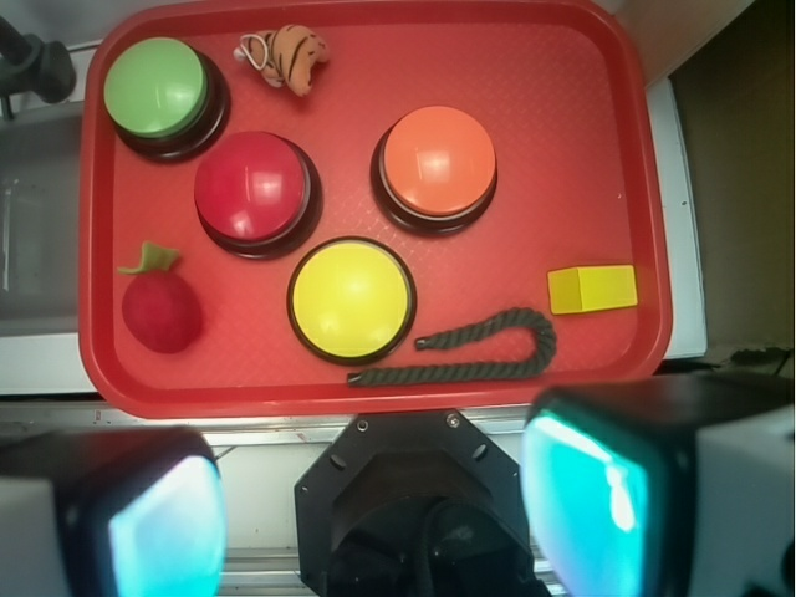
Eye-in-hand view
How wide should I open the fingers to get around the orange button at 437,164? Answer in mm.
76mm.

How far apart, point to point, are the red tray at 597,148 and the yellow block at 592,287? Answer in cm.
11.2cm.

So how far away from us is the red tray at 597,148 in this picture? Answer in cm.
30.4cm.

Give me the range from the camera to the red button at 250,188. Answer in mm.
260mm.

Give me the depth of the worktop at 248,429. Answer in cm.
29.0cm.

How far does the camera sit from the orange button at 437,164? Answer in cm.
26.3cm.

